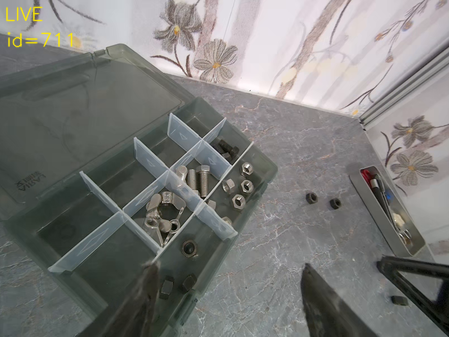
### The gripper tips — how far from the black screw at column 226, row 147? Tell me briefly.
My estimate: 281 mm.

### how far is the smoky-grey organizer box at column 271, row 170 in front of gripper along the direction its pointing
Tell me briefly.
Still 240 mm.

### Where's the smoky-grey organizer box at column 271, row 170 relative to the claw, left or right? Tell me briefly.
Easy: right.

